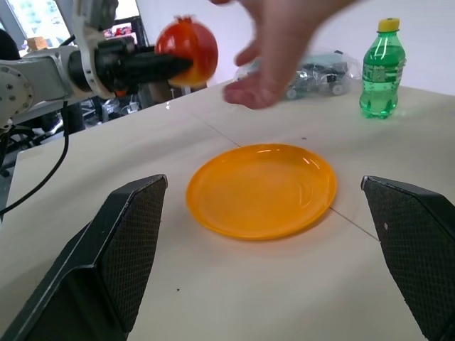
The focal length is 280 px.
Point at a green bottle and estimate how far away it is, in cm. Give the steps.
Location: (381, 72)
Endpoints: (379, 118), (388, 18)
Apparent size = sqrt((388 - 379)^2 + (118 - 18)^2) = 100 px
True size: about 16.6 cm
Depth = focal length * true size / apparent size = 280 * 16.6 / 100 = 46.5 cm
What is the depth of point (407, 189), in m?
0.080
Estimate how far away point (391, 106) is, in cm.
50.8
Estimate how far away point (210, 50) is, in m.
0.313
